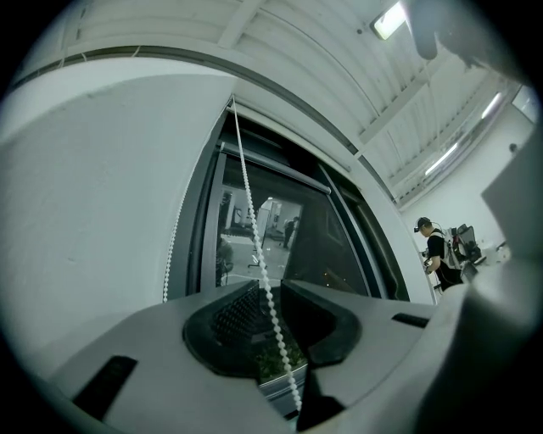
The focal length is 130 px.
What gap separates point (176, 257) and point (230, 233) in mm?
139

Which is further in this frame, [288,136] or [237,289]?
[288,136]

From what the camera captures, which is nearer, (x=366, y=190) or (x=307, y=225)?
(x=307, y=225)

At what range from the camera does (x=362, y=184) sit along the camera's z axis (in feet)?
3.879

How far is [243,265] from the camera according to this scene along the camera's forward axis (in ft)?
0.898

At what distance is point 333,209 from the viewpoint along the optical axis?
64.0 cm

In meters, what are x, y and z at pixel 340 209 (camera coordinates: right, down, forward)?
(0.379, -0.042, 0.641)

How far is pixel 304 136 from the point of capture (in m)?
0.959

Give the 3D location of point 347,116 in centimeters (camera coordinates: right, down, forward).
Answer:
(82.9, -109.5, 104.3)

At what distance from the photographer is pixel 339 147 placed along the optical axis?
1136 millimetres

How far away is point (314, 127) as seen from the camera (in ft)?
3.075

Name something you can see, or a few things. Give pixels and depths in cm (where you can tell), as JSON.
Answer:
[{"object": "bead chain", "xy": [247, 194]}, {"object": "dark bar", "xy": [275, 166], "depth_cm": 52.0}]

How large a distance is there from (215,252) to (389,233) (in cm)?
134.2

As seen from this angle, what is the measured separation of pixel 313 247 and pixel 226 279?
0.304 meters

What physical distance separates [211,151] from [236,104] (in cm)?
61.0

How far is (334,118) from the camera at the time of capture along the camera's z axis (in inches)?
39.29

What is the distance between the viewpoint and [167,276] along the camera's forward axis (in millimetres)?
153

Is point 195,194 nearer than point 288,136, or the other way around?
point 195,194
